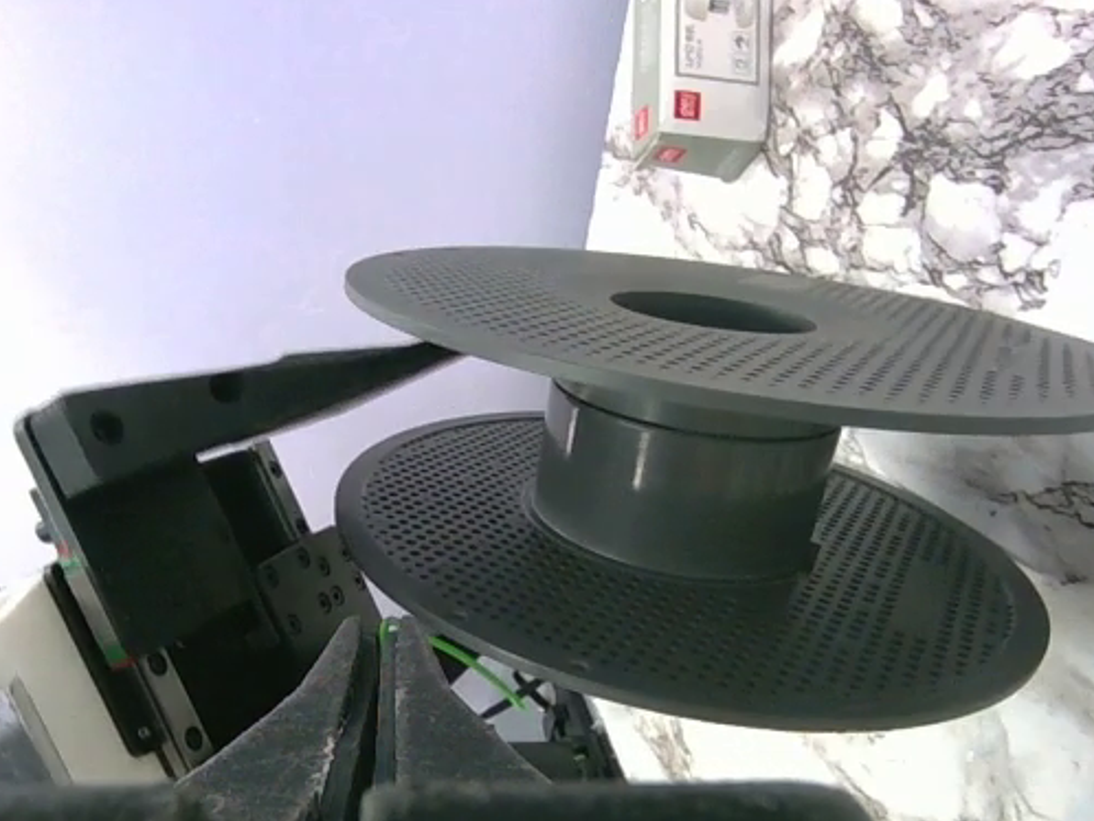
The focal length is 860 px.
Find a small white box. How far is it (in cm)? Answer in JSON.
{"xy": [699, 119], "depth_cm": 39.0}
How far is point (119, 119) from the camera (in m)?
0.62
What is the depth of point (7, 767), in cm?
14.7
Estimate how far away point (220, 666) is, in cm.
22.4
